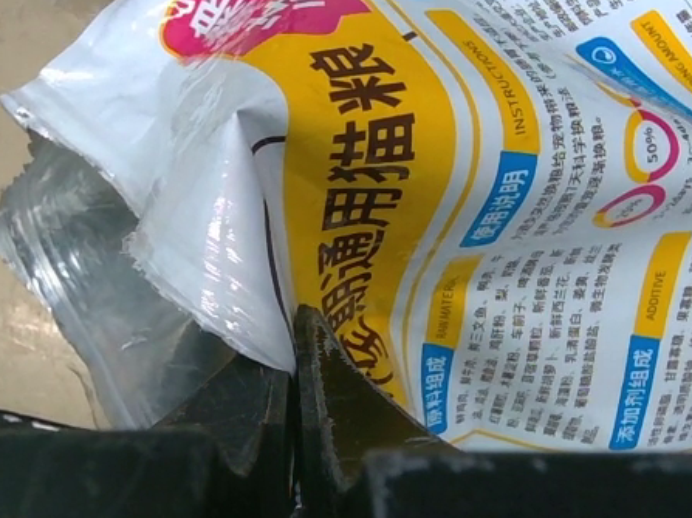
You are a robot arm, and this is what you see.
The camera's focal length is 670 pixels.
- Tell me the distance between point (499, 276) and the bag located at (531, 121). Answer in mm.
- 43 mm
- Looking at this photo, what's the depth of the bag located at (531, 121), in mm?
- 153 mm
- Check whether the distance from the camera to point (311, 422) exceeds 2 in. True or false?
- true
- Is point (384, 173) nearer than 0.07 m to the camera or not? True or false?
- false
